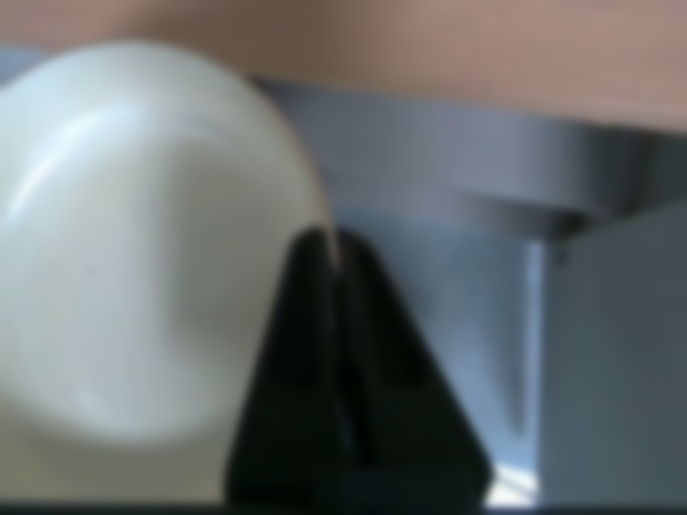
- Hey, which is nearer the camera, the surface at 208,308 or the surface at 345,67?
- the surface at 208,308
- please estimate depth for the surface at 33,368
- 144mm
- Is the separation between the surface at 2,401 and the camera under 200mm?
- yep
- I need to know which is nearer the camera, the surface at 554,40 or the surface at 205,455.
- the surface at 205,455
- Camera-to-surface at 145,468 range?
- 140mm
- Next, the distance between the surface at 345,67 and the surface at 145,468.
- 167mm
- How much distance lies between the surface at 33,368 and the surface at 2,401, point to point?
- 13mm
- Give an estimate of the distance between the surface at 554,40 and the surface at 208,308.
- 158mm
